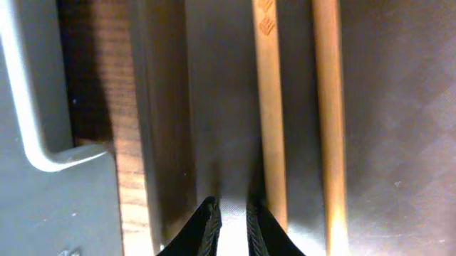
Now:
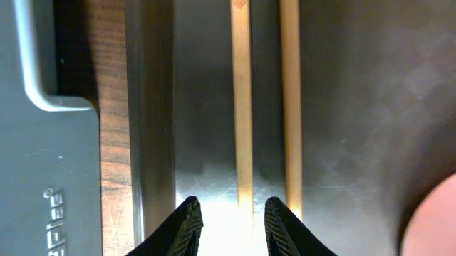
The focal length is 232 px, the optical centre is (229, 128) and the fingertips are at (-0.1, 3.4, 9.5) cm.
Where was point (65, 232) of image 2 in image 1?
out of view
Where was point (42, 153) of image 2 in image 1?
[52, 216]
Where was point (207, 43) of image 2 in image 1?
[229, 78]
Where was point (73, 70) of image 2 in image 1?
[86, 110]
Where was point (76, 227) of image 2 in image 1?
out of view
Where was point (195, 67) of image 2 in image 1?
[216, 104]
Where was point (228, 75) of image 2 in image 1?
[254, 113]
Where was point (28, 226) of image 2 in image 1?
out of view
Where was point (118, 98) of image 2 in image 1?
[133, 138]
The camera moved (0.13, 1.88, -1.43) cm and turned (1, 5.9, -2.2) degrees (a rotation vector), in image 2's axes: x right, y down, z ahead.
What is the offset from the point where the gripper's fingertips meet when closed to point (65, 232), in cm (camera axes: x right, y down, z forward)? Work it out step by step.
Match in image 1: out of view, so can't triangulate
Depth: about 9.7 cm
Right of the camera: about -7.0 cm
Down from the camera: about 4.4 cm
Offset = (right, down, depth) - fingertips = (-7.0, 4.4, 9.7) - (-0.1, 3.4, 9.5) = (-6.9, 1.0, 0.2) cm
Would closing now pinch that exact spot? no
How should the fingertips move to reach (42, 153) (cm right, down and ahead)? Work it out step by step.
Match in image 1: (52, 216)
Lens distortion: small
Corrected for the turn = (52, 216) rotated by (-1, -5.9, 2.2) degrees = (6, 221)
Disparity in y = 221 - 153 = 68 px
Pixels from centre = 221 - 128 = 93 px
Depth = (focal length * move down - pixels from centre * move ahead) / disparity = (232 * 1.88 - 93 * (-1.43)) / 68 = (436.16 - (-132.99)) / 68 = 569.15 / 68 = 8.4 cm
Right of the camera: about -6.9 cm
Down from the camera: about 0.9 cm
Offset = (right, down, depth) - fingertips = (-6.9, 0.9, 8.4) - (-0.1, 3.4, 9.5) = (-6.8, -2.5, -1.1) cm
Would closing now pinch that exact spot? no
